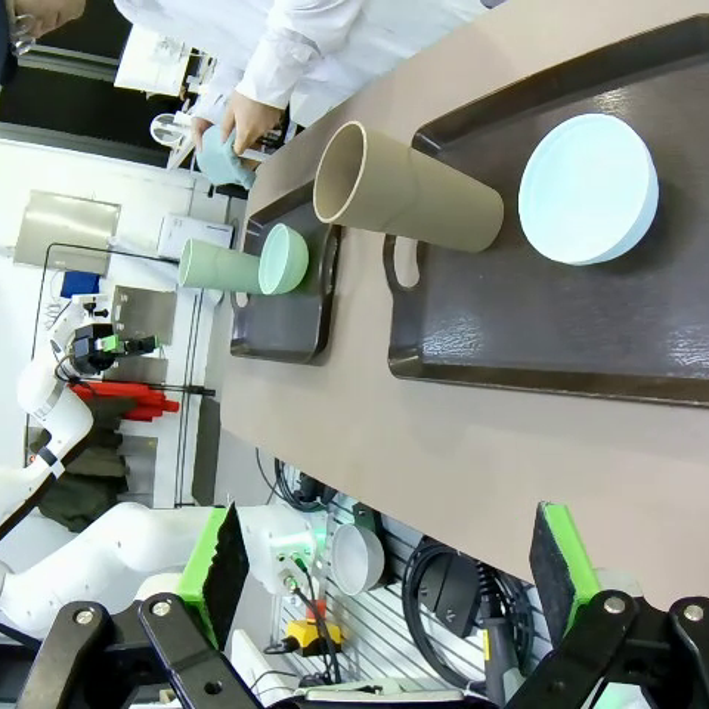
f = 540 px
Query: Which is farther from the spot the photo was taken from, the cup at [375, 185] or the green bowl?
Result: green bowl
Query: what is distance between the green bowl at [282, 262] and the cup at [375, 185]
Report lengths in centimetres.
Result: 43.9
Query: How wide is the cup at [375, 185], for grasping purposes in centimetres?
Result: 7.1
